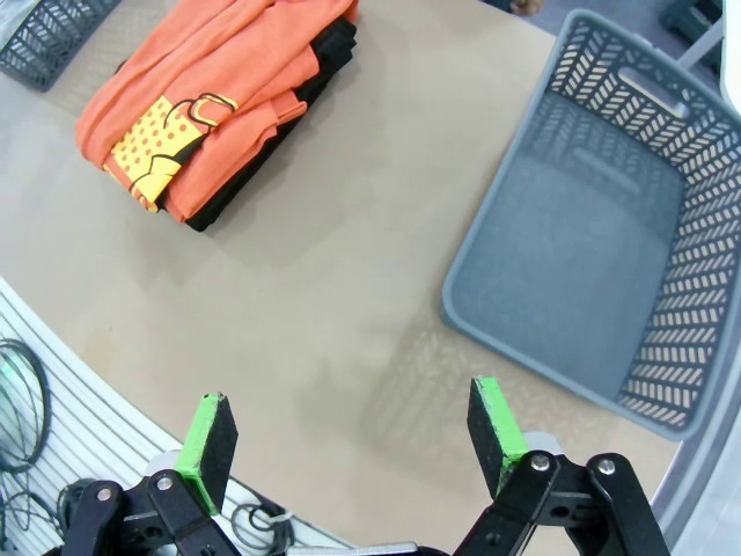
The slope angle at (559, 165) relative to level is 0 deg.
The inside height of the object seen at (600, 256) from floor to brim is 12.2 centimeters.
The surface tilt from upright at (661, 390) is 2 deg.
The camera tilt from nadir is 9 deg.
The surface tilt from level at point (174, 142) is 11 deg.
